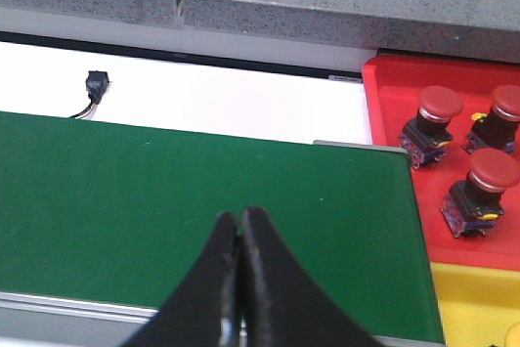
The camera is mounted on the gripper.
- lateral gap from the fingertips to the glossy red plastic tray at <518, 244>: 23 centimeters to the right.
- lateral gap from the fingertips to the red-domed button at <440, 101>: 17 centimeters to the right.
- remaining TCP advance to the glossy red plastic tray at <518, 244>: 25 centimeters.
- remaining stroke from fingertips to the red-domed button at <440, 101>: 30 centimeters.
